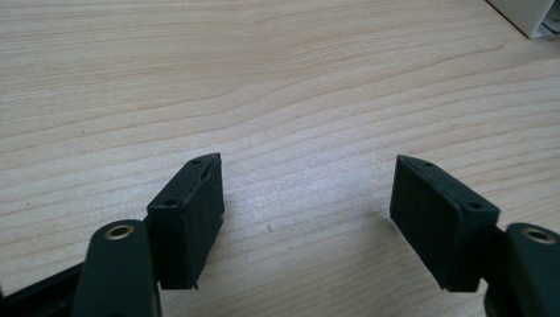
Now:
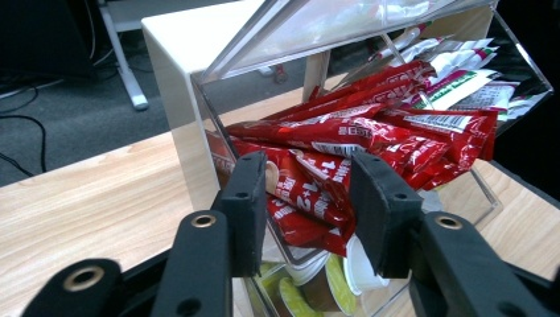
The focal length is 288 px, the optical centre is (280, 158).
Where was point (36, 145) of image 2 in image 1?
out of view
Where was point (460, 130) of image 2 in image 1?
out of view
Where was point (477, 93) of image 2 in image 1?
out of view
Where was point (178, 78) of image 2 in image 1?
out of view
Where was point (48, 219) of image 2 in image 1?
out of view
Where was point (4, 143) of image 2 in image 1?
out of view
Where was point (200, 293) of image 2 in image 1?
on the gripper
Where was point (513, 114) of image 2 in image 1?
out of view
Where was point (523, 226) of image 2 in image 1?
out of view
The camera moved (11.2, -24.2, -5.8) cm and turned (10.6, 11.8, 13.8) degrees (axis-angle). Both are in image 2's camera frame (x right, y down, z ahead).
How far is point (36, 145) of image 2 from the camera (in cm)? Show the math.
Match in image 1: out of view, so can't triangulate
Depth by eye ~ 124.7 cm
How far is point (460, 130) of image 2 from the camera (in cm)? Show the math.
Match in image 1: out of view, so can't triangulate
Depth by eye ~ 13.9 cm
